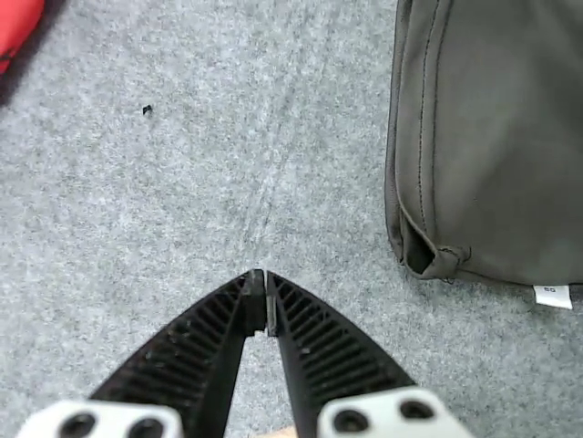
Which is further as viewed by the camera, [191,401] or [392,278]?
[392,278]

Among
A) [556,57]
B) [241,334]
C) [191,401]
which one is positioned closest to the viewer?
[191,401]

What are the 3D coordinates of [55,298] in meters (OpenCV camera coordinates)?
(-0.129, 0.048, 0.238)

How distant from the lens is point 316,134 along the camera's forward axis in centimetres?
21.3

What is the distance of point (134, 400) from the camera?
7.9 centimetres

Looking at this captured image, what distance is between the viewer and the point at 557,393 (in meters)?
0.204

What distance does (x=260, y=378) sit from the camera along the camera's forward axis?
221mm

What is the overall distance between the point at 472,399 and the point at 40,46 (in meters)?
0.296

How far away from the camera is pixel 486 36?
0.663 feet

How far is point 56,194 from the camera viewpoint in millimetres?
235

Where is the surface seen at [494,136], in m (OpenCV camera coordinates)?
(0.104, -0.038, 0.204)

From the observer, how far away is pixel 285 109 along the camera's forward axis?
0.215m

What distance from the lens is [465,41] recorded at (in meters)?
0.203

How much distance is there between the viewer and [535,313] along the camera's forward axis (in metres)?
0.204

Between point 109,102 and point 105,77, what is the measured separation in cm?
1.4

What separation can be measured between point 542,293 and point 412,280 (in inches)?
2.45

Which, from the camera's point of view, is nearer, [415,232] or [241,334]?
[241,334]

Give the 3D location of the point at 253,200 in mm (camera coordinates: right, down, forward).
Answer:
(-15, -7, 220)

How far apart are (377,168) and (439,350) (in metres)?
0.097

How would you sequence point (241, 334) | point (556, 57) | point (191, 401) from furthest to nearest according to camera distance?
point (556, 57), point (241, 334), point (191, 401)

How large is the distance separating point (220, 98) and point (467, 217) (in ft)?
0.459

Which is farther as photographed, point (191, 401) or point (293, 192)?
point (293, 192)

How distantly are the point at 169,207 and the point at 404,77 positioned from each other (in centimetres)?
14.0
